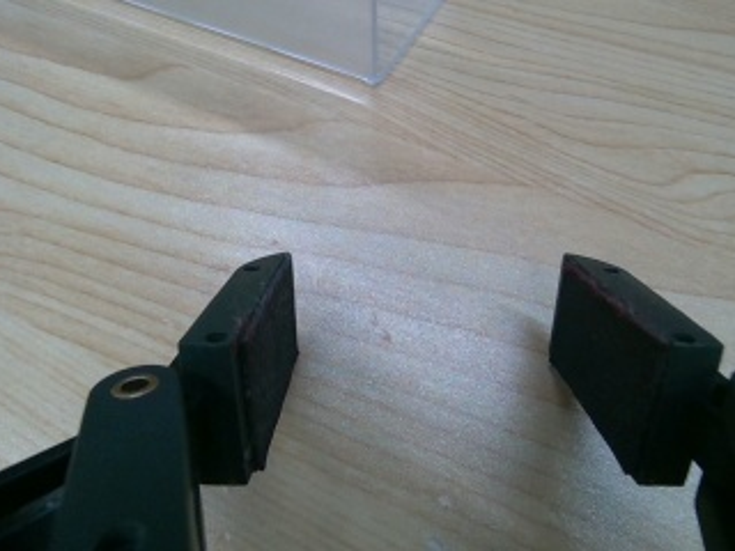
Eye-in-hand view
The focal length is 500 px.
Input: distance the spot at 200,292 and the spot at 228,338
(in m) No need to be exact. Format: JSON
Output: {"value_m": 0.05}
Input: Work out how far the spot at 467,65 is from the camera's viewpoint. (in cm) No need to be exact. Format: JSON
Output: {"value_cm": 15}
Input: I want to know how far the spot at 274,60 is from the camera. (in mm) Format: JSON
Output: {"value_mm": 154}
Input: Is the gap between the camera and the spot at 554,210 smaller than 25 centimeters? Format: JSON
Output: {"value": true}
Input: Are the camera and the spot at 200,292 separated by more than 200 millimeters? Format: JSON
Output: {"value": false}
